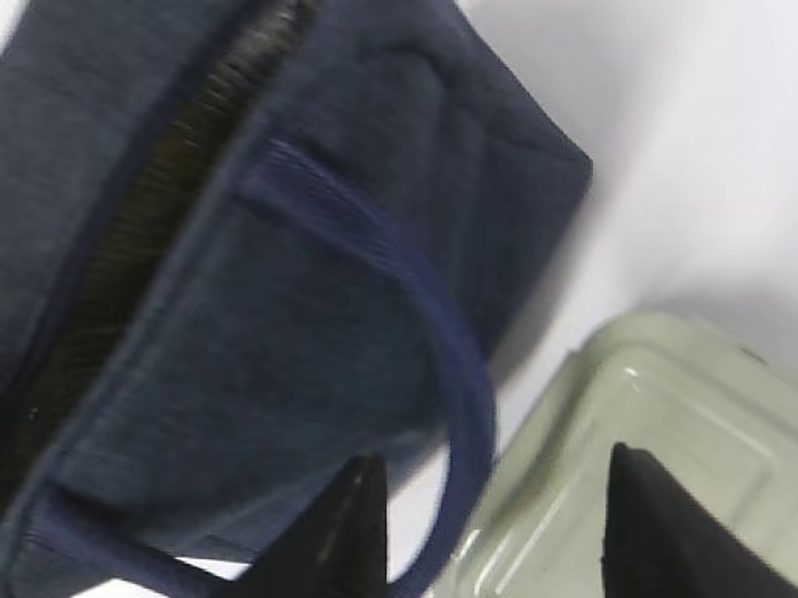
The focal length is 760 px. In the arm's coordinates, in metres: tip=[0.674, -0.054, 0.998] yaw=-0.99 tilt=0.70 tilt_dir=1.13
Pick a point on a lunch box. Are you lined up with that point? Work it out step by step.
Lunch box: at (683, 420)
Where the gripper would land if lowered straight down: (693, 475)
Offset right in the image ≈ 0.006 m
Offset up in the image ≈ 0.020 m
Image right, in the arm's axes = (cos(yaw), sin(yaw)) = (cos(-0.99), sin(-0.99)) = (0.549, -0.836)
Image up, in the arm's axes = (-sin(yaw), cos(yaw)) = (0.836, 0.549)
Move = offset right × image right + offset up × image up = 0.006 × (0.549, -0.836) + 0.020 × (0.836, 0.549) = (0.020, 0.006) m
Target = tip + move = (0.674, -0.054) + (0.020, 0.006) = (0.694, -0.048) m
Distance to move = √(0.020² + 0.006²) = 0.021 m
Lined up (within 0.02 m)? 0.021 ≥ 0.02, so no
